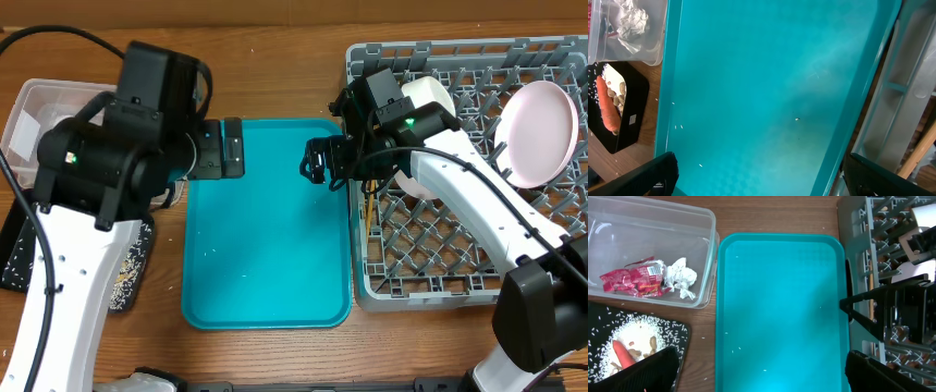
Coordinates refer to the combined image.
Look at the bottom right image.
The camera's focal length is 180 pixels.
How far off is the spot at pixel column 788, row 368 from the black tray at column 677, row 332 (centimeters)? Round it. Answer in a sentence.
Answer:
The distance separating the black tray at column 677, row 332 and the spot at pixel column 788, row 368 is roughly 26 centimeters.
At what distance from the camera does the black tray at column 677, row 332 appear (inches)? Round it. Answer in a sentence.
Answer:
Seen from the camera, the black tray at column 677, row 332 lies at a depth of 16 inches.
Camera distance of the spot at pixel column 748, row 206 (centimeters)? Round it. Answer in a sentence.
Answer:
The depth of the spot at pixel column 748, row 206 is 44 centimeters.
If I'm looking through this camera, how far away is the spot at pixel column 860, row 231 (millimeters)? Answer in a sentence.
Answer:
From where the picture was taken, the spot at pixel column 860, row 231 is about 376 millimeters away.
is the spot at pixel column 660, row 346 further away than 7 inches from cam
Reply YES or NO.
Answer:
YES
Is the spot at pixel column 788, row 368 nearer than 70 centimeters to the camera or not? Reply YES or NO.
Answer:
YES
